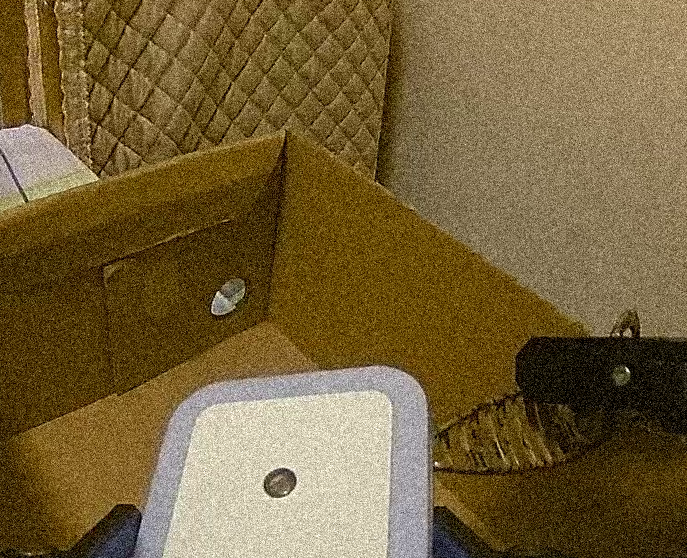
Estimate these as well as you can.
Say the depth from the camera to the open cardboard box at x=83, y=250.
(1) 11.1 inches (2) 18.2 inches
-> (1) 11.1 inches
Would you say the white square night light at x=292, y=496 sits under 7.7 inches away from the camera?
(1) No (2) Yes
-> (2) Yes
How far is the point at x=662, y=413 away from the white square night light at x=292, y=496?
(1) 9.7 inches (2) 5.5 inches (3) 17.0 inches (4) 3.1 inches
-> (4) 3.1 inches
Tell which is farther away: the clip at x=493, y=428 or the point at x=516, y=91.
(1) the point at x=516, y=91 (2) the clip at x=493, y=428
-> (1) the point at x=516, y=91
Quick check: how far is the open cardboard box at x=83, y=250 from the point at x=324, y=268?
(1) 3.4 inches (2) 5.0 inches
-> (2) 5.0 inches
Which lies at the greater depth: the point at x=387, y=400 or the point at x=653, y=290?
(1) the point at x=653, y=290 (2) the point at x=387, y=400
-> (1) the point at x=653, y=290
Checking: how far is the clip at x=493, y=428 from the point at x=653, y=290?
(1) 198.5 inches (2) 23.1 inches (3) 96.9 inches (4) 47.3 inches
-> (2) 23.1 inches
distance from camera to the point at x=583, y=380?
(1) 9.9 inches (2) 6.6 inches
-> (2) 6.6 inches
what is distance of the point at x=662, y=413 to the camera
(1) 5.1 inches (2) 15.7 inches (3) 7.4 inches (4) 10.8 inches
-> (1) 5.1 inches
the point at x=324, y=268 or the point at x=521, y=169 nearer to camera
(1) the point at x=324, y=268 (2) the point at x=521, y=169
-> (1) the point at x=324, y=268
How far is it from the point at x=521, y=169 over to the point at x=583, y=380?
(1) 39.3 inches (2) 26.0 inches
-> (2) 26.0 inches
